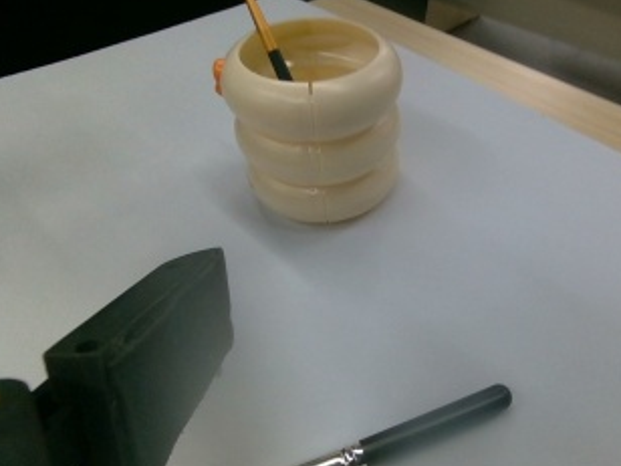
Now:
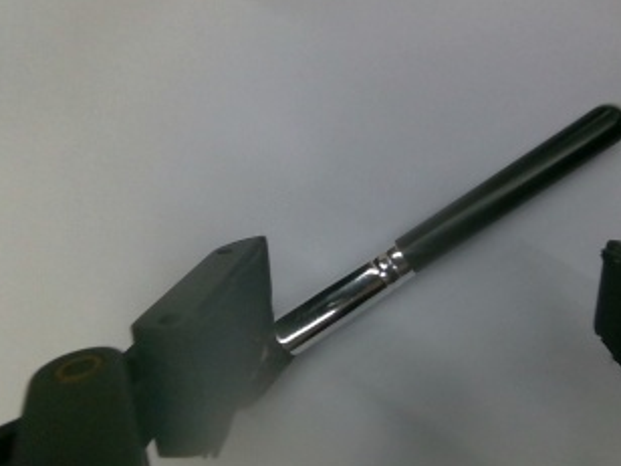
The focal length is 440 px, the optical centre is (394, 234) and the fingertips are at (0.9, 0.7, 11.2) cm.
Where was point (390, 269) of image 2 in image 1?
[352, 460]
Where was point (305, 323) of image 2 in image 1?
out of view
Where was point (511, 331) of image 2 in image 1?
out of view
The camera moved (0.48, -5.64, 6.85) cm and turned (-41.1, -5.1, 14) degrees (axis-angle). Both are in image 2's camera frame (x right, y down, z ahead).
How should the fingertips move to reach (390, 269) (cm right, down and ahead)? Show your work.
Match in image 1: (352, 460)
Lens distortion: small
Without the rotation = (352, 460) rotated by (41.1, 5.1, -14) degrees = (408, 126)
Disparity in y = 126 - 269 = -143 px
Pixels from centre = 126 - 234 = -108 px
Depth = (focal length × move down - pixels from centre × move ahead) / disparity = (440 × (-5.64) - (-108) × 6.85) / (-143) = (-2481.6 - (-739.8)) / (-143) = -1741.8 / (-143) = 12.2 cm
Right of the camera = (x - centre x) × depth / focal length = (390 - 394) × 12.2 / 440 = -0.1 cm
Down from the camera = (y - centre y) × depth / focal length = (269 - 234) × 12.2 / 440 = 1.0 cm
From the fingertips = (right, down, depth) - fingertips = (-0.1, 1.0, 12.2) - (0.9, 0.7, 11.2) = (-1.0, 0.3, 1.0) cm
Between the fingers? maybe
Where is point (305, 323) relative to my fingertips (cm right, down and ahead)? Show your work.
Match in image 1: out of view, so can't triangulate
Depth ≈ 13.2 cm
Right of the camera = (x - centre x) × depth / focal length = (305 - 394) × 13.2 / 440 = -2.7 cm
Down from the camera = (y - centre y) × depth / focal length = (323 - 234) × 13.2 / 440 = 2.7 cm
From the fingertips = (right, down, depth) - fingertips = (-2.7, 2.7, 13.2) - (0.9, 0.7, 11.2) = (-3.6, 2.0, 2.0) cm
Between the fingers? no
